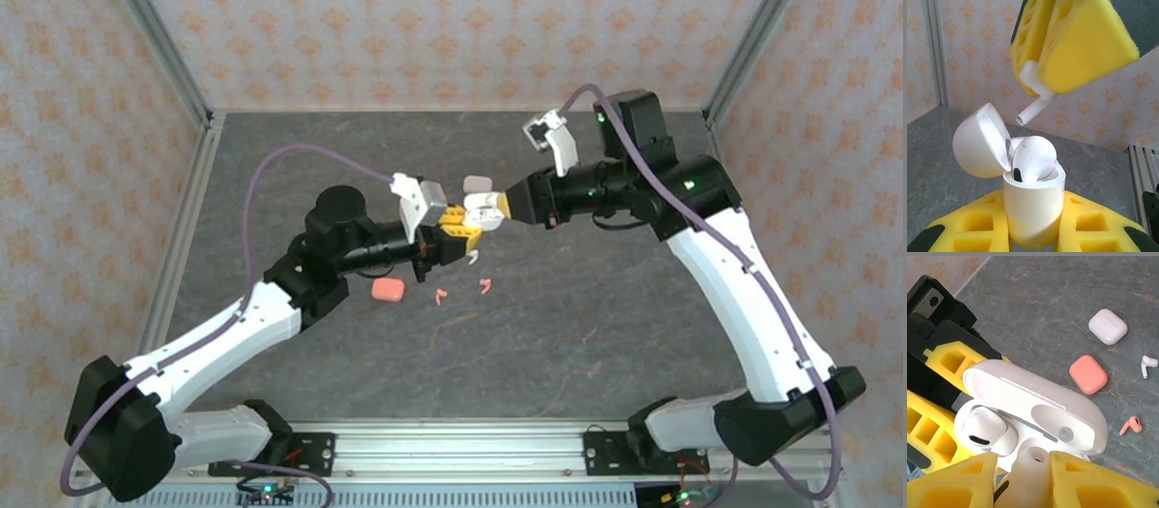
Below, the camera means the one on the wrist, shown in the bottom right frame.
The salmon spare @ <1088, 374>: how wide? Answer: Approximately 45 mm.
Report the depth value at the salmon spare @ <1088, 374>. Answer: It's 462 mm away.
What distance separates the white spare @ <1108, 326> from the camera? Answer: I'd say 474 mm.
